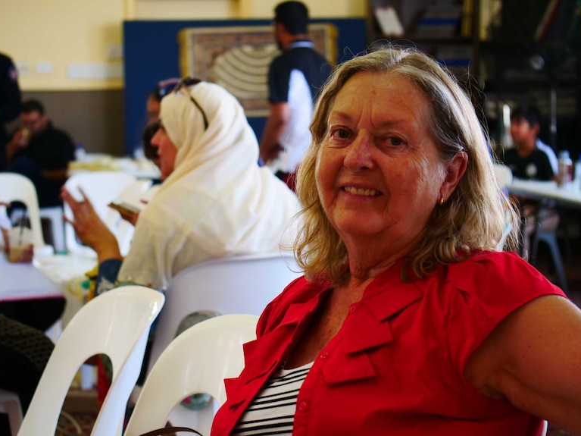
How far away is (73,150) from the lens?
692 centimetres

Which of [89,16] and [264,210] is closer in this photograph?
[264,210]

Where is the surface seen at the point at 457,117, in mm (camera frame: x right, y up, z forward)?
(280, 167, 1292)

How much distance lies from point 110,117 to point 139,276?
549 centimetres

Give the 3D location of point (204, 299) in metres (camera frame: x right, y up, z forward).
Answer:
(-0.26, -0.24, 2.32)

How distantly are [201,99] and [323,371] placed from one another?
1.58 m

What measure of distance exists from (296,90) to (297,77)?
0.26ft

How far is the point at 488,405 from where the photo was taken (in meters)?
1.09

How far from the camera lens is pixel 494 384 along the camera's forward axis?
3.51ft

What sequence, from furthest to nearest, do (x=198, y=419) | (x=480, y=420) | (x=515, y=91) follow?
(x=515, y=91)
(x=198, y=419)
(x=480, y=420)

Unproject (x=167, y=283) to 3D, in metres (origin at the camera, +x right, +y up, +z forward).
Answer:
(-0.38, -0.20, 2.38)

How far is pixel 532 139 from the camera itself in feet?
19.8

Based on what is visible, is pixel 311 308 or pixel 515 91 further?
pixel 515 91

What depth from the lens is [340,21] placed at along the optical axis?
7.46 meters

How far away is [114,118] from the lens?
7.57 metres

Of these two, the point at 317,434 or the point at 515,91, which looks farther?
the point at 515,91

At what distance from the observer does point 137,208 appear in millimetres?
2687

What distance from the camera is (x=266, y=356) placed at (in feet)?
4.66

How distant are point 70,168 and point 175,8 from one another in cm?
227

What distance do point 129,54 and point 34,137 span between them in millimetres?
1227

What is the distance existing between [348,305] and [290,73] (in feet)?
9.60

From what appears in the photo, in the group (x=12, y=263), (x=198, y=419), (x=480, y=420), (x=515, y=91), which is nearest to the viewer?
(x=480, y=420)

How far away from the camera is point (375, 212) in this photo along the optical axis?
131 centimetres
